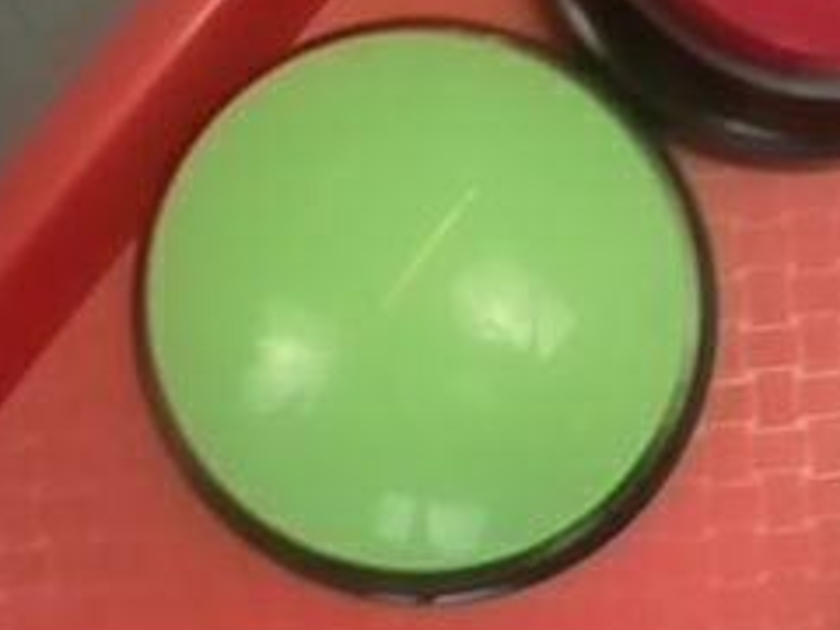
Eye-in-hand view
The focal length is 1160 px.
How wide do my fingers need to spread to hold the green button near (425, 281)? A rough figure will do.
7 cm.
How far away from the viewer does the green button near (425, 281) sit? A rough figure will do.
14 cm.
